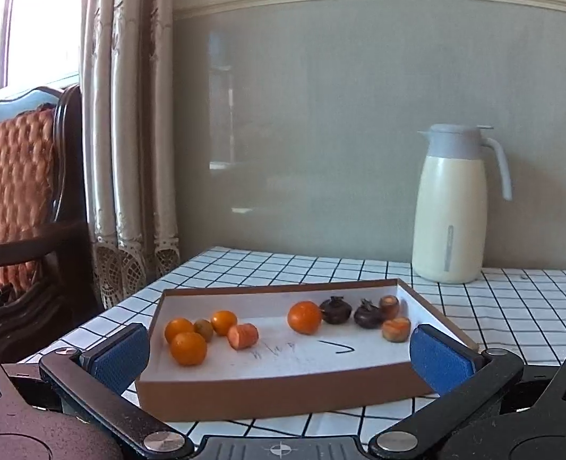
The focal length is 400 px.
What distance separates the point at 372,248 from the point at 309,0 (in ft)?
1.801

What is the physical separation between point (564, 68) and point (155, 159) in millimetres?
898

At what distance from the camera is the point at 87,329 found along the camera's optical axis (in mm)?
482

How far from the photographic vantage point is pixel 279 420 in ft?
1.100

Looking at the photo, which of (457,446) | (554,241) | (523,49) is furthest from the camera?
(554,241)

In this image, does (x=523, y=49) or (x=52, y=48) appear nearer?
(x=523, y=49)

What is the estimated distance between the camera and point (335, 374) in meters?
0.335

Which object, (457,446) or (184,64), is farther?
(184,64)

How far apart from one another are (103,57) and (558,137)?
97.2 cm

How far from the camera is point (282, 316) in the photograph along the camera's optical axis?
1.760 feet

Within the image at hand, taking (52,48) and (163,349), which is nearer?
(163,349)

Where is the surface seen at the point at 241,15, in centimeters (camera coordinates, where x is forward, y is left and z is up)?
(79.9, 9.2, 48.3)

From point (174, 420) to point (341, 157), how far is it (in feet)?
2.019

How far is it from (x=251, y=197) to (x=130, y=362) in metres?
0.766

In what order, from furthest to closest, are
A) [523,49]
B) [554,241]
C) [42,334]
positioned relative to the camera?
1. [42,334]
2. [554,241]
3. [523,49]

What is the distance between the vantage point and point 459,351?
104 millimetres

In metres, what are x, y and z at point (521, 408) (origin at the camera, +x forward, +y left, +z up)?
(0.080, -0.061, -0.045)

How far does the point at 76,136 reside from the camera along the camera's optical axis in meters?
0.841

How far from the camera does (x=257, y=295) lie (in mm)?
532

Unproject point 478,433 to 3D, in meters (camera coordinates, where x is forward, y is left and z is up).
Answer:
(0.059, -0.036, -0.037)

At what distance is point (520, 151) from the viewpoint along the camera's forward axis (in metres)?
0.686

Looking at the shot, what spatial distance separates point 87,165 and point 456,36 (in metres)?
0.835

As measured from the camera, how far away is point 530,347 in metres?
0.426
